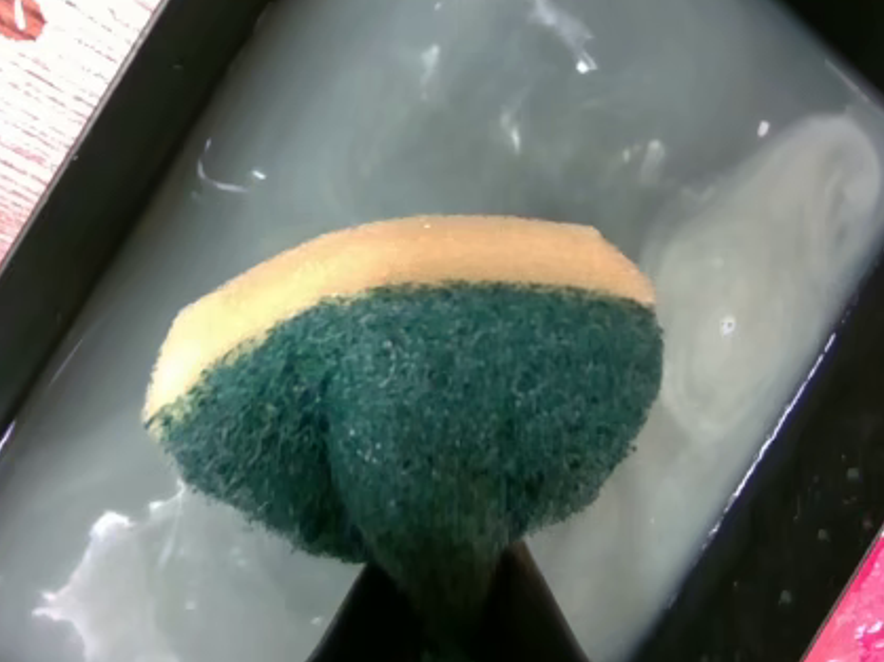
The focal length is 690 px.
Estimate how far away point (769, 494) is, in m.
0.19
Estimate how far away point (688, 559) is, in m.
0.20
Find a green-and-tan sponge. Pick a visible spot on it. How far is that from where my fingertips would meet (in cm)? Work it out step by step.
Where the fingertips would meet: at (447, 557), depth ~ 9.5 cm
Green-and-tan sponge: at (404, 386), depth ~ 7.1 cm
Forward = object depth - fingertip depth = 7.1 - 9.5 = -2.4 cm
Right of the fingertips ~ -0.4 cm
Down from the fingertips ~ -2.6 cm
Straight-line distance = sqrt(forward**2 + right**2 + down**2) = sqrt((-2.4)**2 + (-0.4)**2 + (-2.6)**2) = 3.6 cm
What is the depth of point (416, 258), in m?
0.08
